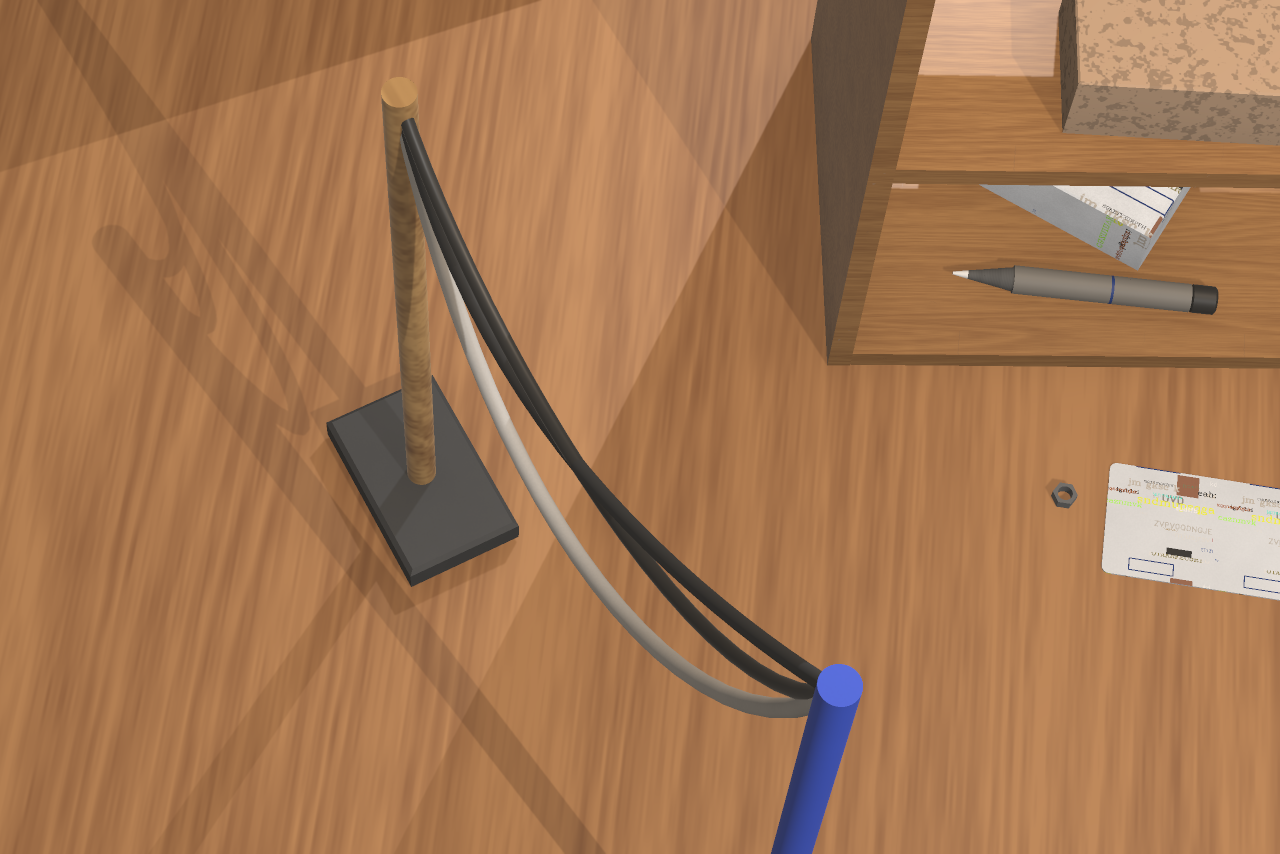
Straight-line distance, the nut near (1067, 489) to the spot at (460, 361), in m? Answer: 0.27 m.
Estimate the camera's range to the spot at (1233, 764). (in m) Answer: 1.17 m.
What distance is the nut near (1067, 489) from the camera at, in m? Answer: 1.23 m.
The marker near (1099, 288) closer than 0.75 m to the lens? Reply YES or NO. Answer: NO.
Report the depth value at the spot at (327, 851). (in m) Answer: 1.14 m.
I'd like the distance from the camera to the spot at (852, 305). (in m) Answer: 1.20 m.
